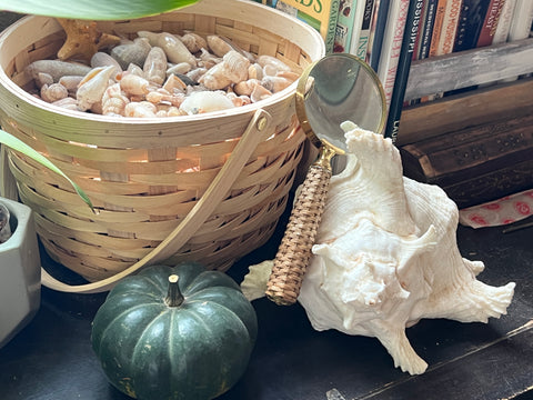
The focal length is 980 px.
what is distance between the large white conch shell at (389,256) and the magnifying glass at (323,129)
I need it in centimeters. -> 13.1 cm.
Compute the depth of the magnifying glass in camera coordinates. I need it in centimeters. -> 84.2 cm.
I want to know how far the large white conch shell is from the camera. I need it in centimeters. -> 78.0 cm.
